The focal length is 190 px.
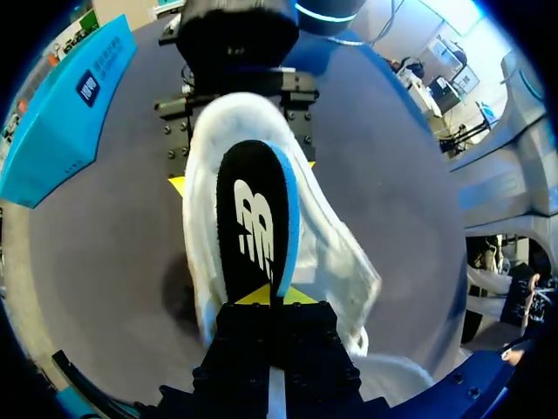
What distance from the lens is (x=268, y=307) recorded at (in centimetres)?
8.2

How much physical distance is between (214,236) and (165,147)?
0.511 feet

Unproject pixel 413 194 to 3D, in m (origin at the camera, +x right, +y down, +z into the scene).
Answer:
(0.210, -0.030, 0.227)

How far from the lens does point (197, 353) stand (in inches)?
5.78

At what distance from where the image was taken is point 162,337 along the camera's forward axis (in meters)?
0.14

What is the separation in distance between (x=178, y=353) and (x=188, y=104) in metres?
0.25

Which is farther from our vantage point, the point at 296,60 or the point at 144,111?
the point at 296,60

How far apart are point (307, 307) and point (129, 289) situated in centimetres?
20.0

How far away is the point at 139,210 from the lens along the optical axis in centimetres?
16.6

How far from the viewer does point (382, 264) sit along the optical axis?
198 millimetres

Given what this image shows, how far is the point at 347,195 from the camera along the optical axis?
20.6 centimetres

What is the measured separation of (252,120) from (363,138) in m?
0.20

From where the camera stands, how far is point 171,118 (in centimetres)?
11.4

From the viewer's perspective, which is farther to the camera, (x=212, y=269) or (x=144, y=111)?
(x=144, y=111)

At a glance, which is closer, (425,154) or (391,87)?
(425,154)

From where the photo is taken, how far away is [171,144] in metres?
0.12

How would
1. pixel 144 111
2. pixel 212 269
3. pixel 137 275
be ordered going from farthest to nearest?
pixel 144 111, pixel 137 275, pixel 212 269

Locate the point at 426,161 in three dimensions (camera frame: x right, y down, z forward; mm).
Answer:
(277, -96, 249)

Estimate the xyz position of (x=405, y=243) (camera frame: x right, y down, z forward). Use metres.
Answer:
(0.178, 0.042, 0.209)

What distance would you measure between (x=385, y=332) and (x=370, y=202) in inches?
7.18

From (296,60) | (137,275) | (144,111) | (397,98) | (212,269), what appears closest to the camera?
(212,269)

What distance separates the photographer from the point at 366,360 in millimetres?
171

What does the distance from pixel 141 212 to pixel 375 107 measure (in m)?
0.38
